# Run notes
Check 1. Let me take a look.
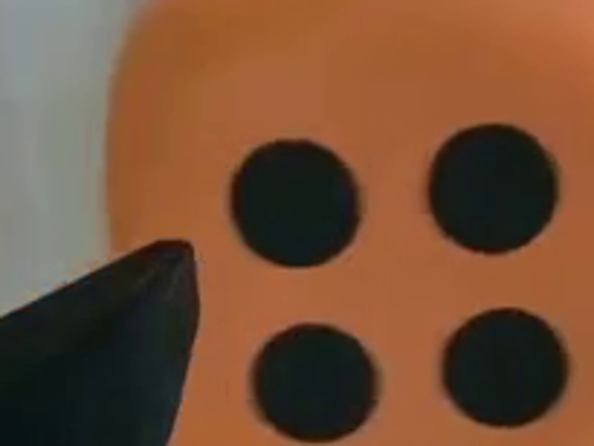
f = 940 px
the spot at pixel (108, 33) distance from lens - 8 in
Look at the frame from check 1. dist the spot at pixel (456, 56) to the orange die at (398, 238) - 1 in
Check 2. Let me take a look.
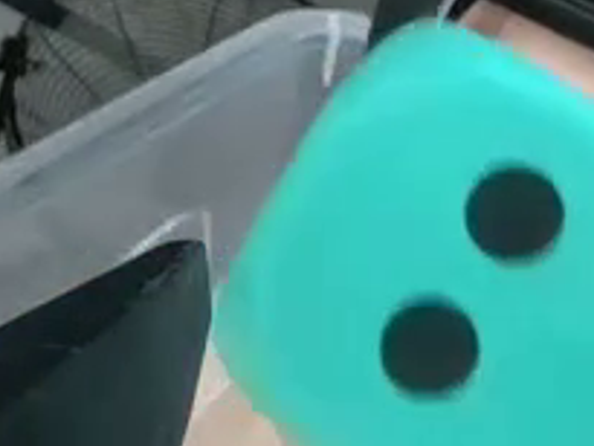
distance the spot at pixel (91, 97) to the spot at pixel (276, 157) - 38 in
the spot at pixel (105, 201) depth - 10 in
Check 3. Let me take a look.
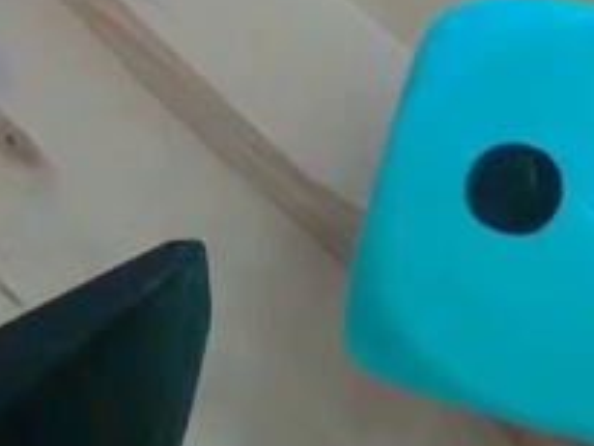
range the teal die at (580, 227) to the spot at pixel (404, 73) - 4 in
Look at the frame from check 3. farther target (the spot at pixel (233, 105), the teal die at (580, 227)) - the spot at pixel (233, 105)
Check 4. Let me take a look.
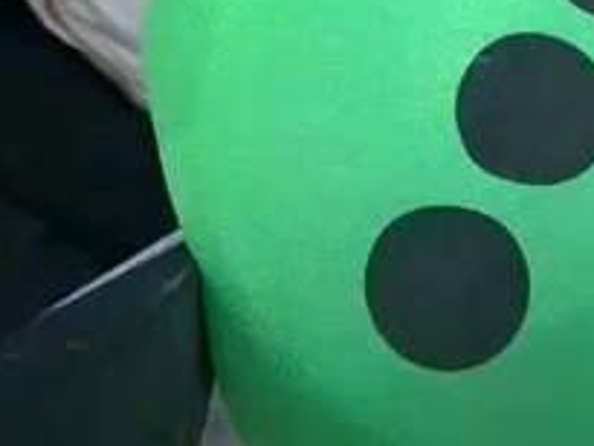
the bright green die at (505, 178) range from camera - 4 in
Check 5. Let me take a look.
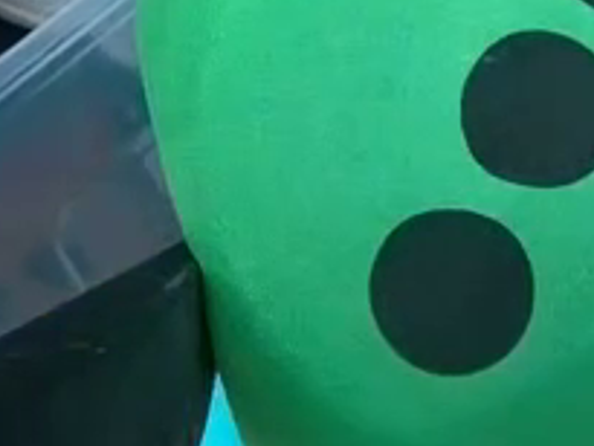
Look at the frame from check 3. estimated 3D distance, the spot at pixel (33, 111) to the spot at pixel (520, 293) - 6 in
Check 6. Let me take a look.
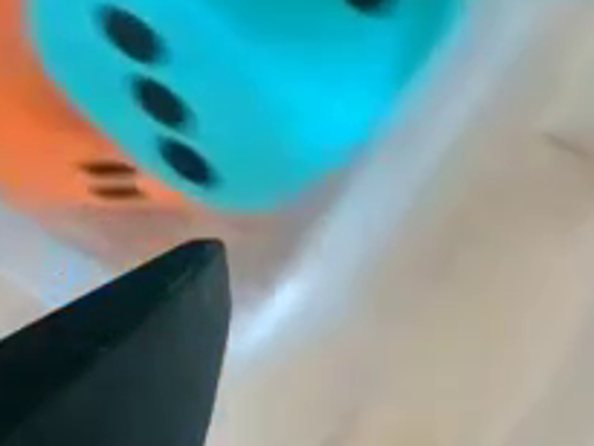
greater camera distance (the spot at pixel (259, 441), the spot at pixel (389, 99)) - the spot at pixel (259, 441)
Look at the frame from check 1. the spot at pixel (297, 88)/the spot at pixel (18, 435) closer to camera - the spot at pixel (18, 435)
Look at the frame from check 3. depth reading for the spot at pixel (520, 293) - 7 in
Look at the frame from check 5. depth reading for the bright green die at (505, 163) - 4 in
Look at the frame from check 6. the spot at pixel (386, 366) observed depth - 14 in
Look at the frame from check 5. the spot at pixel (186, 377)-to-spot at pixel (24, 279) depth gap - 7 in
